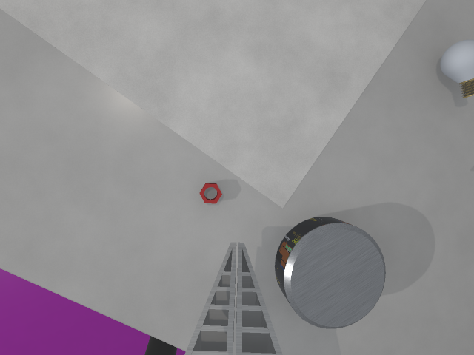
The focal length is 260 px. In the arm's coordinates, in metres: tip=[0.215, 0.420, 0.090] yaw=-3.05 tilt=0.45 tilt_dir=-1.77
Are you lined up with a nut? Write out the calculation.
Nut: at (213, 200)
Spot straight below the gripper: (220, 211)
Gap right in the image ≈ -0.007 m
Gap up in the image ≈ 0.012 m
Image right, in the arm's axes = (cos(yaw), sin(yaw)) = (cos(-3.05), sin(-3.05)) = (-0.996, -0.091)
Image up, in the arm's axes = (-sin(yaw), cos(yaw)) = (0.091, -0.996)
Move = gap right × image right + gap up × image up = -0.007 × (-0.996, -0.091) + 0.012 × (0.091, -0.996) = (0.008, -0.011) m
Target = tip + move = (0.215, 0.420) + (0.008, -0.011) = (0.223, 0.409) m
Distance to move = √(0.008² + (-0.011)²) = 0.014 m
Lined up (within 0.02 m)? 0.014 < 0.02, so yes
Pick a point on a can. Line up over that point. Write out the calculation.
Can: at (329, 271)
Spot straight below the gripper: (220, 211)
Gap right in the image ≈ 0.083 m
Gap up in the image ≈ -0.040 m
Image right, in the arm's axes = (cos(yaw), sin(yaw)) = (cos(-3.05), sin(-3.05)) = (-0.996, -0.091)
Image up, in the arm's axes = (-sin(yaw), cos(yaw)) = (0.091, -0.996)
Move = gap right × image right + gap up × image up = 0.083 × (-0.996, -0.091) + (-0.040) × (0.091, -0.996) = (-0.086, 0.032) m
Target = tip + move = (0.215, 0.420) + (-0.086, 0.032) = (0.129, 0.452) m
Distance to move = √((-0.086)² + 0.032²) = 0.092 m
Lined up before the move (within 0.02 m)? 0.092 ≥ 0.02, so no
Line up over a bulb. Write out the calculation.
Bulb: at (460, 65)
Spot straight below the gripper: (220, 211)
Gap right in the image ≈ 0.198 m
Gap up in the image ≈ 0.129 m
Image right, in the arm's axes = (cos(yaw), sin(yaw)) = (cos(-3.05), sin(-3.05)) = (-0.996, -0.091)
Image up, in the arm's axes = (-sin(yaw), cos(yaw)) = (0.091, -0.996)
Move = gap right × image right + gap up × image up = 0.198 × (-0.996, -0.091) + 0.129 × (0.091, -0.996) = (-0.185, -0.147) m
Target = tip + move = (0.215, 0.420) + (-0.185, -0.147) = (0.030, 0.273) m
Distance to move = √((-0.185)² + (-0.147)²) = 0.236 m
Lined up before the move (within 0.02 m)? 0.236 ≥ 0.02, so no
